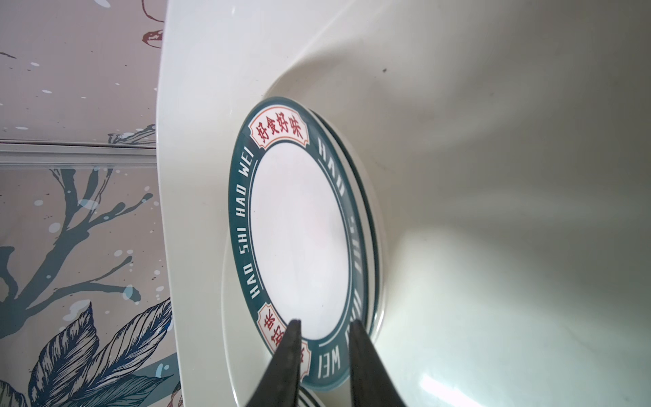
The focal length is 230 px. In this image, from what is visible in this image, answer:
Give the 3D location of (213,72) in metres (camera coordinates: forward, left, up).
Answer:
(0.160, 0.077, 0.083)

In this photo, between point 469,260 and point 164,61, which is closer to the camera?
point 469,260

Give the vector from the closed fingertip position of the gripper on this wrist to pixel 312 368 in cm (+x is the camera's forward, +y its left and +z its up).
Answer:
(5.4, 0.8, -5.2)

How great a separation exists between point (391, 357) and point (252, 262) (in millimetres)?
147

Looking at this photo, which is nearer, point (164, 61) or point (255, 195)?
point (164, 61)

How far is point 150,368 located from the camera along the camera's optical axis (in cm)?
54.1

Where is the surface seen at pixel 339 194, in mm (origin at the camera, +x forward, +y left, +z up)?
(115, -8, 3)

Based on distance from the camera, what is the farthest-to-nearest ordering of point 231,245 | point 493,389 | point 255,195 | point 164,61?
1. point 231,245
2. point 255,195
3. point 164,61
4. point 493,389

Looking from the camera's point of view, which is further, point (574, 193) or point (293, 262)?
point (293, 262)

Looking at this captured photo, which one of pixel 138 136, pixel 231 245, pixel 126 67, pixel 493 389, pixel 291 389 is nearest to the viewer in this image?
pixel 291 389

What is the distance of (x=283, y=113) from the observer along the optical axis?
0.142 m

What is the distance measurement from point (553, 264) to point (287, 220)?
14.8 cm

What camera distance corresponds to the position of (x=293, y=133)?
145mm

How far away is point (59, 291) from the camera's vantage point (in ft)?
1.514

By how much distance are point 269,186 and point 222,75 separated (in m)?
0.082

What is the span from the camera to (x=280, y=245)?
19.3cm

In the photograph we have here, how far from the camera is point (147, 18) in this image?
22.1 cm

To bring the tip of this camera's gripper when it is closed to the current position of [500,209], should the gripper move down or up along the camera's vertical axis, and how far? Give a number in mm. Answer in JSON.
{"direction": "up", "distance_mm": 48}

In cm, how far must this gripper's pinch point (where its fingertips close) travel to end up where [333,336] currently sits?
5.1

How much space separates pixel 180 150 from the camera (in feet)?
0.720

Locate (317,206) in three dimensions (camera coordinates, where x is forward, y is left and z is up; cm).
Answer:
(14.7, 0.4, -0.3)

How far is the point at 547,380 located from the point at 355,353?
73mm

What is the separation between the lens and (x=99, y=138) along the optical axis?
46.3cm

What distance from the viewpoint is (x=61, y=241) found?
46.7 centimetres

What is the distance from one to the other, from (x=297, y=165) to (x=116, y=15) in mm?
231

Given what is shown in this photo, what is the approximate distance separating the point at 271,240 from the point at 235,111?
109 millimetres

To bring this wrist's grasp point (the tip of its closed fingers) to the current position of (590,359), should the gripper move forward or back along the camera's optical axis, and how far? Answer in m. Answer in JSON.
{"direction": "back", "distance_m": 0.021}
